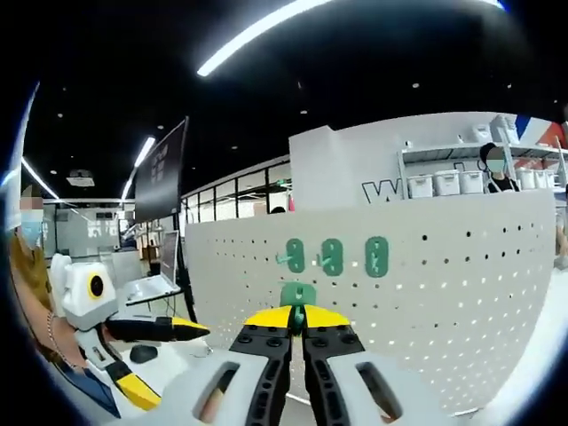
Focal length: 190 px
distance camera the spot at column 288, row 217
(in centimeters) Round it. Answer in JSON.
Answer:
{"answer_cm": 24}
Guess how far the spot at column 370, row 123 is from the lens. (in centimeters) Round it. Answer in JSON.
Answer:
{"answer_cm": 241}
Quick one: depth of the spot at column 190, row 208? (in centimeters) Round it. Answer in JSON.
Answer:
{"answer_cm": 530}
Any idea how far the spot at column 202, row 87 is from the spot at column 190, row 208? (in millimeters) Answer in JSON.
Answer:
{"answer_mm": 4364}
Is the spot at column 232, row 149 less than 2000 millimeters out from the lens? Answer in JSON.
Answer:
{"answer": false}
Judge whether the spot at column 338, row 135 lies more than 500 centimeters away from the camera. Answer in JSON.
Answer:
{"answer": false}
